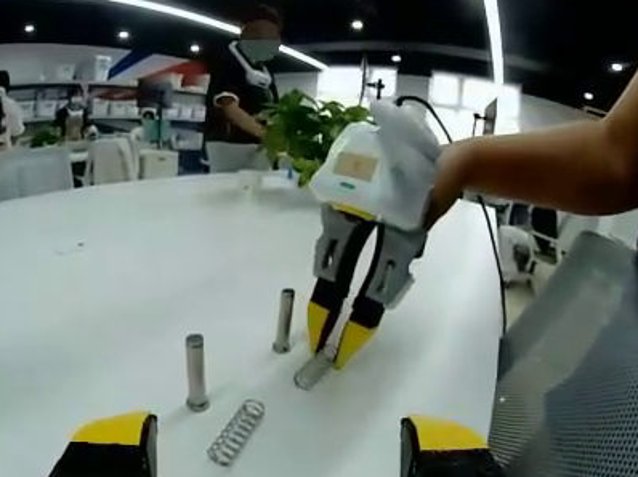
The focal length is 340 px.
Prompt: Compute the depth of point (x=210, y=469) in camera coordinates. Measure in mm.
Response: 155 mm

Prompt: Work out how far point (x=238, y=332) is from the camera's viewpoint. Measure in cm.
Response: 30.4 cm

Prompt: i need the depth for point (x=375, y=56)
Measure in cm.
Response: 486.5 cm

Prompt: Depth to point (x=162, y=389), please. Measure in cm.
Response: 21.0 cm

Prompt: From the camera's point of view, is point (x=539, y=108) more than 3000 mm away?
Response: yep

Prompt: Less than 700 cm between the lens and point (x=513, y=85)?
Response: yep

